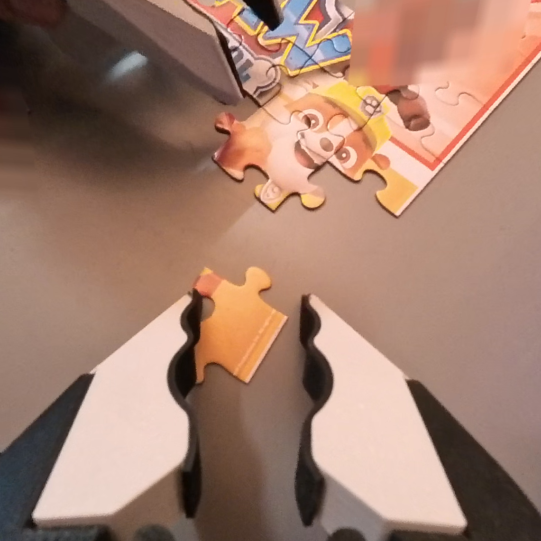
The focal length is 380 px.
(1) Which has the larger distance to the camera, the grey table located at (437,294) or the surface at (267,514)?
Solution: grey table located at (437,294)
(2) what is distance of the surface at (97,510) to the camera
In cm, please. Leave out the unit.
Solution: 5.6
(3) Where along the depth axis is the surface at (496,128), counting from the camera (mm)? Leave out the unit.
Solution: 188
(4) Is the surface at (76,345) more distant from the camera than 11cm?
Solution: Yes.
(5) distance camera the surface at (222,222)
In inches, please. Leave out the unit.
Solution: 6.6
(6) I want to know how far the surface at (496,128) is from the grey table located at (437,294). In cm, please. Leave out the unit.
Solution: 8.2
